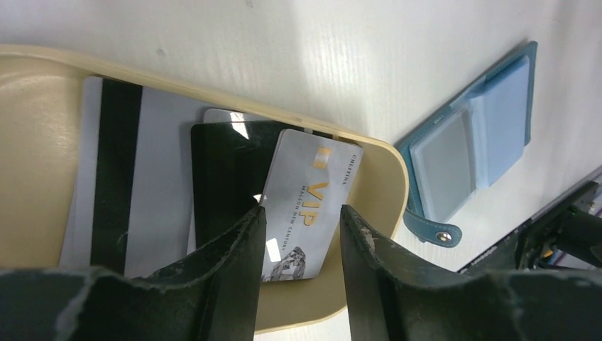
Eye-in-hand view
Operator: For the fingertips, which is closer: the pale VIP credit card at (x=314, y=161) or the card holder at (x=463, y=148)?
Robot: pale VIP credit card
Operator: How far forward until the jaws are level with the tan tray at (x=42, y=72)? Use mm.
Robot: 12
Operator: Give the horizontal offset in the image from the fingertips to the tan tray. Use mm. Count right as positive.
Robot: -87
